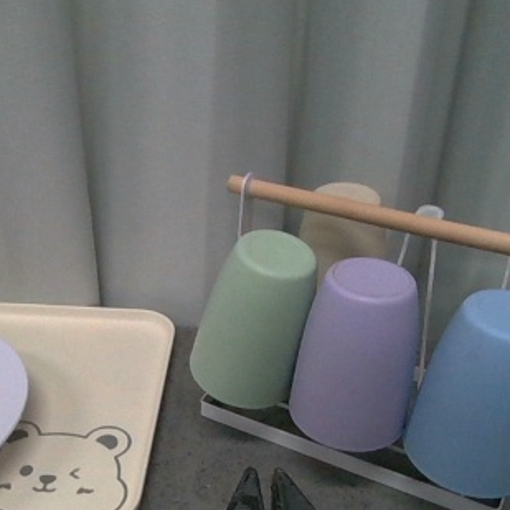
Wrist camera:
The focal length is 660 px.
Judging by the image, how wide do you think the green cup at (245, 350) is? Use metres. Approximately 0.066 meters.
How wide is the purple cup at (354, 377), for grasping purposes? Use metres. Approximately 0.070 meters.
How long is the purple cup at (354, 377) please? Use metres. Approximately 0.122 meters.
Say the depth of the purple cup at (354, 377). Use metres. Approximately 0.391 meters.
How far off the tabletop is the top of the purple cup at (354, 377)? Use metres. Approximately 0.163 meters.
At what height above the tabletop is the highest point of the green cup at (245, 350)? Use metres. Approximately 0.162 meters.
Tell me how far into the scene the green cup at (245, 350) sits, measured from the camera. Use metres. Approximately 0.430 meters.
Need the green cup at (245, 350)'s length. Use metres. Approximately 0.123 meters.
